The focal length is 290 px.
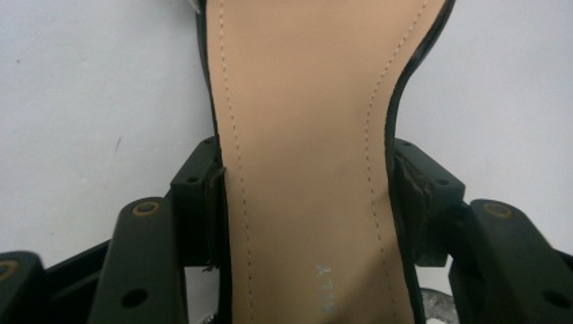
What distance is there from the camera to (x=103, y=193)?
100 millimetres

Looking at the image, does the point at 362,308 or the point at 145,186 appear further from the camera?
the point at 145,186

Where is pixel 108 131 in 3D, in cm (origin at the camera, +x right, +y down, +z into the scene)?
(-6.0, -1.0, 9.8)

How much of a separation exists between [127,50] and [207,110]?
32mm

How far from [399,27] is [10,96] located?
0.120 m

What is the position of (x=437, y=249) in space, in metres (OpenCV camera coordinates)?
(0.038, 0.022, 0.074)

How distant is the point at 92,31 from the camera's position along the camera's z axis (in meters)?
0.094

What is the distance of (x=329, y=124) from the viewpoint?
78mm

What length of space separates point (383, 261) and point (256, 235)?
34mm

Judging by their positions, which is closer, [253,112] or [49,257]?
[253,112]

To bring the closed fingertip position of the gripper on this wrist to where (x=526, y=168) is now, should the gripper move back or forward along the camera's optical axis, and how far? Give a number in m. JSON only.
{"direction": "forward", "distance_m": 0.026}

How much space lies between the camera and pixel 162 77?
10.0 cm

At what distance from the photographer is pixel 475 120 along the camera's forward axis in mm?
126

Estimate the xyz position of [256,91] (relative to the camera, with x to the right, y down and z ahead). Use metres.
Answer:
(-0.008, -0.019, 0.077)

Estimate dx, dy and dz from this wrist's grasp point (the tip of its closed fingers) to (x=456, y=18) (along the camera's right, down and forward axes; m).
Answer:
(0.065, -0.054, 0.011)

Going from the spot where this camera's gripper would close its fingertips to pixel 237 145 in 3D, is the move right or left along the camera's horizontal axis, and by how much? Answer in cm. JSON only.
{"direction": "left", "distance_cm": 1.8}

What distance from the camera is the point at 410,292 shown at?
7.5 cm

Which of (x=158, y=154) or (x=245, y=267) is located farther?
(x=158, y=154)

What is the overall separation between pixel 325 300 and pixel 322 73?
5.9 cm

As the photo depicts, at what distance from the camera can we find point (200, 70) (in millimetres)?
102

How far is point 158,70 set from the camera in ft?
0.326

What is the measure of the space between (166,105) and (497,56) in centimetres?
13.7

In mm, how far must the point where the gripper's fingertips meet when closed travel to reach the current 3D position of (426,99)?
58

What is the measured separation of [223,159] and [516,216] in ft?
0.233

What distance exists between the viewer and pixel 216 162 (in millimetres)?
82

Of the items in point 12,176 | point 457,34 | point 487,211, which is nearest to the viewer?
point 487,211

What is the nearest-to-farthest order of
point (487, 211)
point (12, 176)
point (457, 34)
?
point (487, 211) → point (12, 176) → point (457, 34)
